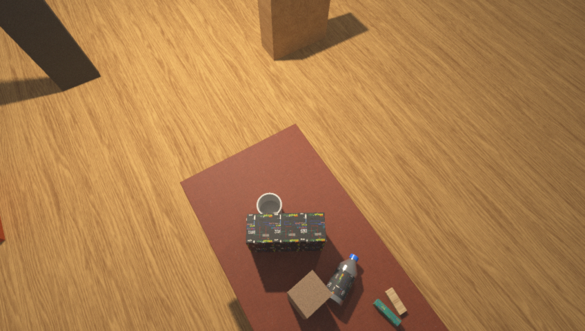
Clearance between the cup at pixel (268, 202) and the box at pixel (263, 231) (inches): 0.5
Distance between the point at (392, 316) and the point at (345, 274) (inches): 7.6
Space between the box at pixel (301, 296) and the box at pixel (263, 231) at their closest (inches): 3.7
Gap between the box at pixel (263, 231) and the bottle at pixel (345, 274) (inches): 2.8
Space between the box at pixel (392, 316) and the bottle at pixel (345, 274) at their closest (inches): 3.5
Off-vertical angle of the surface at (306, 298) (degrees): 90
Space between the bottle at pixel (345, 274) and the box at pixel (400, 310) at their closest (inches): 4.2
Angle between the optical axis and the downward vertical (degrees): 27
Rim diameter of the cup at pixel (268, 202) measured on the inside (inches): 3.1
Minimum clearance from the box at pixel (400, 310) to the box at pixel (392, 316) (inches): 0.5
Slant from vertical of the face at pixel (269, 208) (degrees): 90
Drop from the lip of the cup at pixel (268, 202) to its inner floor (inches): 2.5
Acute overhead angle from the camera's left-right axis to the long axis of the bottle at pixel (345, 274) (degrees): 57
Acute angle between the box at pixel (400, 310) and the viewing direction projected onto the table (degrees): 30
